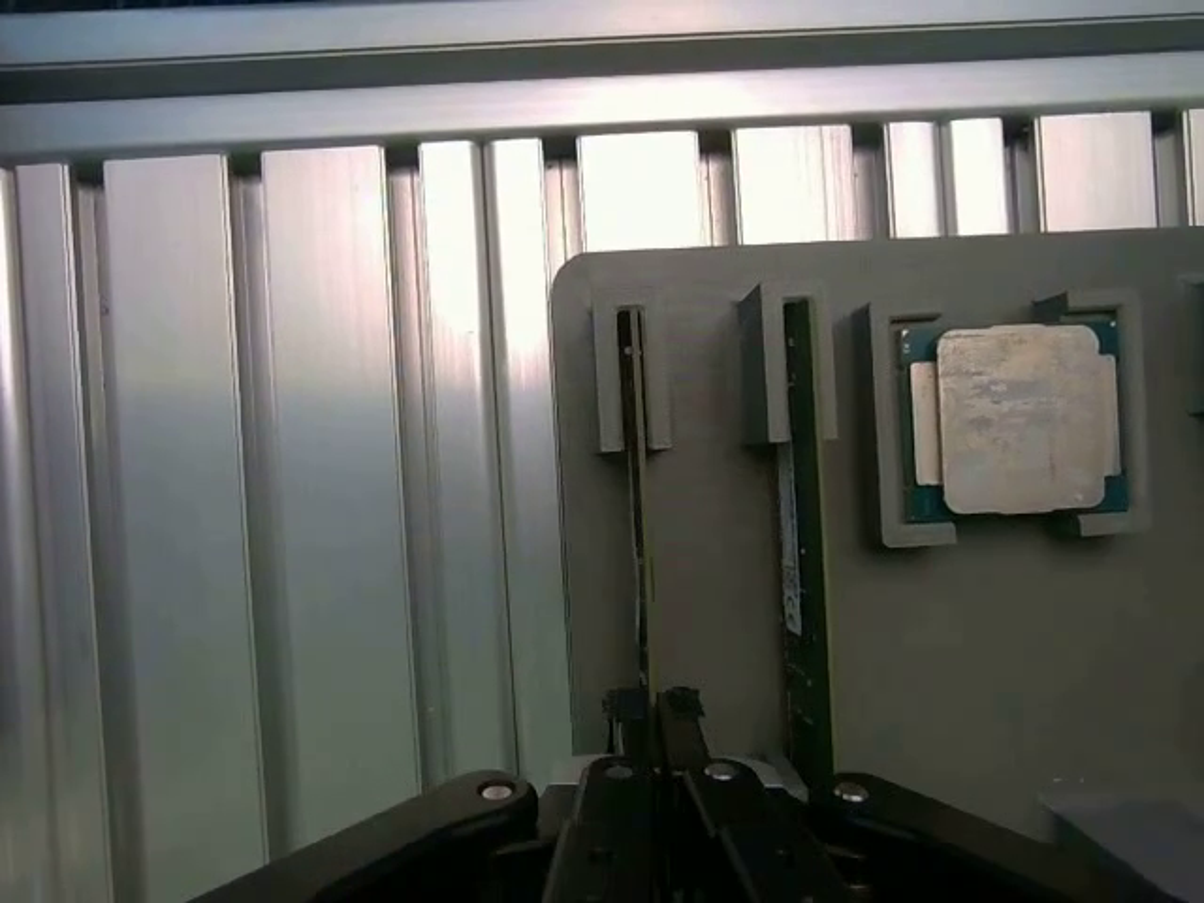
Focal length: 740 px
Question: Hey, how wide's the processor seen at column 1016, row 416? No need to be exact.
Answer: 5 cm

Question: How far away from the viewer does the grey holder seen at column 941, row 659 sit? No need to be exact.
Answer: 18 cm

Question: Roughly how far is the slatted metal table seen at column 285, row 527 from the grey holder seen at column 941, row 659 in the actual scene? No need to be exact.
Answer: 17 cm

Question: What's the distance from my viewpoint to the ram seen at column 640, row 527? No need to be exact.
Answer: 17 cm

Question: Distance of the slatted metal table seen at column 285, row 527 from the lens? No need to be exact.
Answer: 19 cm

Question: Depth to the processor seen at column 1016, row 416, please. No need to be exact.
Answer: 17 cm

